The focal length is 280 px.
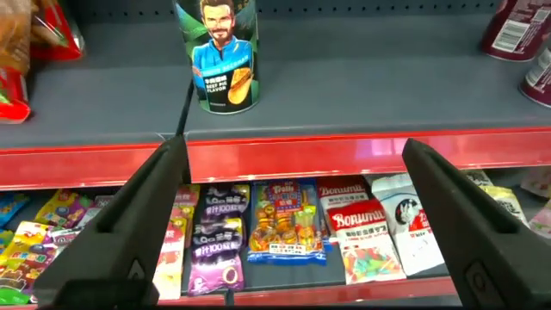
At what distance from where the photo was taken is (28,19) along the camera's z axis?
33.1 centimetres

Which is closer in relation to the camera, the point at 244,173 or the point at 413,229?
the point at 244,173

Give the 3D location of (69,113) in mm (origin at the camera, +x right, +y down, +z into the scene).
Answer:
(-209, -49, 285)

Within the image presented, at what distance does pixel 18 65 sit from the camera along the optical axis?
0.32 meters

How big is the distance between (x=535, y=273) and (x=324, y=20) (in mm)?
470

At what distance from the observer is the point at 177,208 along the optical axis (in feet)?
2.09

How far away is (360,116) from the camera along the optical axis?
27.8 centimetres

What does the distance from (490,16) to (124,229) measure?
1.995ft

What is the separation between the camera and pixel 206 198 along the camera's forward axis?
2.238 feet

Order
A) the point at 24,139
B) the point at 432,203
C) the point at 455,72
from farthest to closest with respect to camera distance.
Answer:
the point at 455,72 > the point at 24,139 > the point at 432,203

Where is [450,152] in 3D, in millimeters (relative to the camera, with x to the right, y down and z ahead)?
(169, -9, 273)

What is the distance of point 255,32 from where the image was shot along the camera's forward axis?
24.7cm

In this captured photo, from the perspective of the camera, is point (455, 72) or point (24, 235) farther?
point (24, 235)

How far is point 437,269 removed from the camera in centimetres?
59.0

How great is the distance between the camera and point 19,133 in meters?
0.26

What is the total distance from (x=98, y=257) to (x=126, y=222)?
1.3 centimetres

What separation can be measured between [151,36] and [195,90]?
0.17 meters

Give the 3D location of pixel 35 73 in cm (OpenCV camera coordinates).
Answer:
(-29.1, -10.7, 34.2)

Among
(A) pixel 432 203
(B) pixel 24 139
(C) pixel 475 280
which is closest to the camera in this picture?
(C) pixel 475 280

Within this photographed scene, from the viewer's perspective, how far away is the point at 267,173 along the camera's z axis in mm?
269

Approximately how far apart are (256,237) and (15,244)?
52.0cm

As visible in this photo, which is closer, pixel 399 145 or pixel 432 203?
pixel 432 203

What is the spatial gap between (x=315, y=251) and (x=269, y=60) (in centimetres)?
39.2
